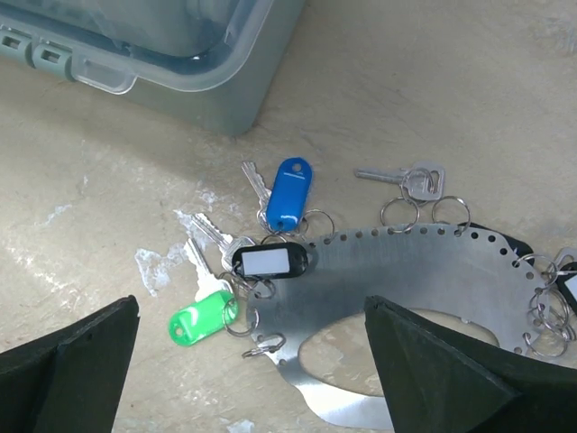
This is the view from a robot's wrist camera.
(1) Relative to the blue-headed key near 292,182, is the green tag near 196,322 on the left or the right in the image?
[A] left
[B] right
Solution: [A]
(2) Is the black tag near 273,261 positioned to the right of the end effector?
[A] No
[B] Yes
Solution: [B]
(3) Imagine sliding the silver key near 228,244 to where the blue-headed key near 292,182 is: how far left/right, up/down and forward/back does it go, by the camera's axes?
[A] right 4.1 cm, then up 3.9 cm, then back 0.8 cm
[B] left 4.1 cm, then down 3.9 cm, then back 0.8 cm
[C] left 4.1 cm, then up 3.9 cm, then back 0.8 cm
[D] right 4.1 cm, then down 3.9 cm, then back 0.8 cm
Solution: [A]
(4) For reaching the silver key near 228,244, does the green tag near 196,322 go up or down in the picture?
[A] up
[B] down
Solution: [A]
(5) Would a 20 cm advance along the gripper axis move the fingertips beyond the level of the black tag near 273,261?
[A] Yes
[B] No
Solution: [A]
